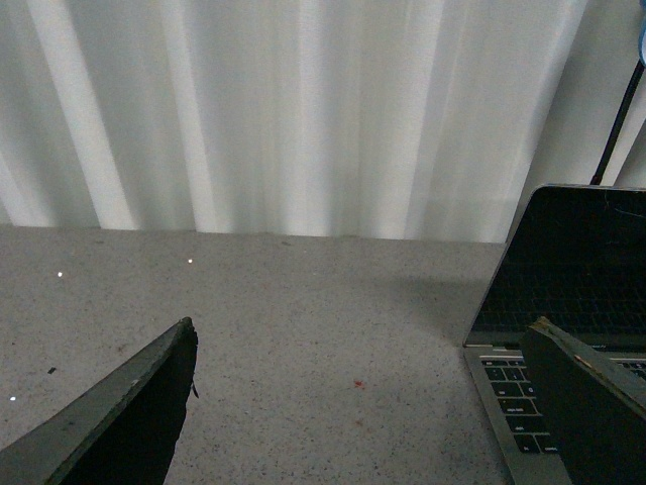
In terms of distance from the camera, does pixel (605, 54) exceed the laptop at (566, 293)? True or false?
true
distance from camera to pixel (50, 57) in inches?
19.9
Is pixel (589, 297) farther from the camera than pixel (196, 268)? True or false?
false
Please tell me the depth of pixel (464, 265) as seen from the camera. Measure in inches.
23.6
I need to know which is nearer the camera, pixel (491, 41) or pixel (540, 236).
pixel (540, 236)
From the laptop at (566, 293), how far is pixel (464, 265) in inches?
8.7
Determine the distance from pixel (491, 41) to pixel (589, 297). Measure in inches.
13.4
